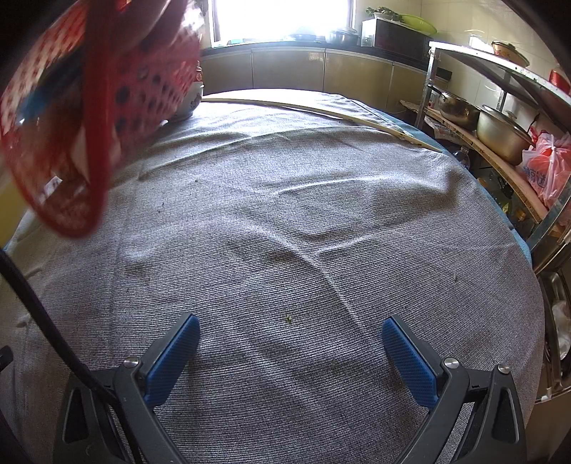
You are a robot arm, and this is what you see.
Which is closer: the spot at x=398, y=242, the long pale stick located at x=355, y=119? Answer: It looks like the spot at x=398, y=242 is nearer.
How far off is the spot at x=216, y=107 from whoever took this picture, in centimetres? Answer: That's 36.0 cm.
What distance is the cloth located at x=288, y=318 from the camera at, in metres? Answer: Its depth is about 0.117 m.
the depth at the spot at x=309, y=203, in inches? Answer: Its depth is about 6.8 in.
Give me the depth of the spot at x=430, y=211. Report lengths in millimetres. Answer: The camera is 170 mm from the spot at x=430, y=211.
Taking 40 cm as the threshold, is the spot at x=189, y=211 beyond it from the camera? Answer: Nope
